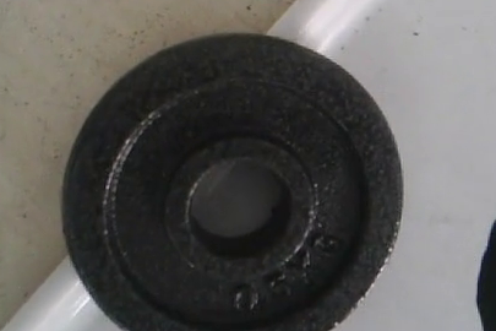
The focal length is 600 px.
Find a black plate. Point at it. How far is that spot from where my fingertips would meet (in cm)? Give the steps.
Where the fingertips would meet: pixel (233, 258), depth: about 12.0 cm
Black plate: pixel (233, 199), depth: about 17.3 cm
Ahead = object depth - fingertip depth = 17.3 - 12.0 = 5.3 cm
Right of the fingertips: about 0.0 cm
Down from the fingertips: about -0.3 cm
Straight-line distance = sqrt(ahead^2 + right^2 + down^2) = sqrt(5.3^2 + 0.0^2 + (-0.3)^2) = 5.3 cm
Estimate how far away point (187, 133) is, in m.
0.15
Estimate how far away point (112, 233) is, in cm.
15.5
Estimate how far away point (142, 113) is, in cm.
15.0
